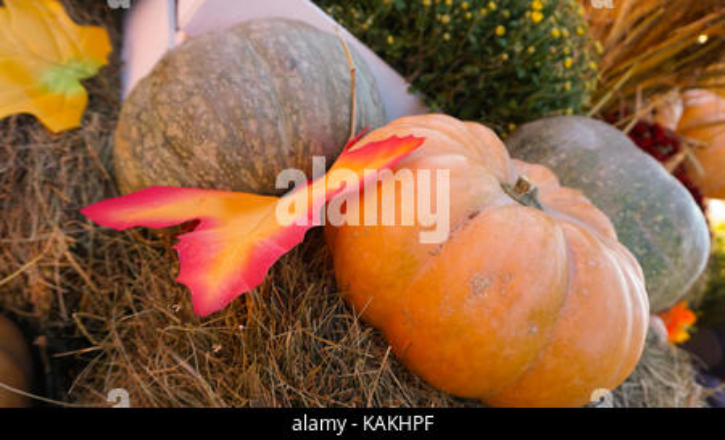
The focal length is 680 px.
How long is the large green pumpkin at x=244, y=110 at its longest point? 10 in
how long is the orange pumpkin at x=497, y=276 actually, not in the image 12 in
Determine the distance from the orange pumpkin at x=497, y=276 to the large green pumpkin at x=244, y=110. 11 in
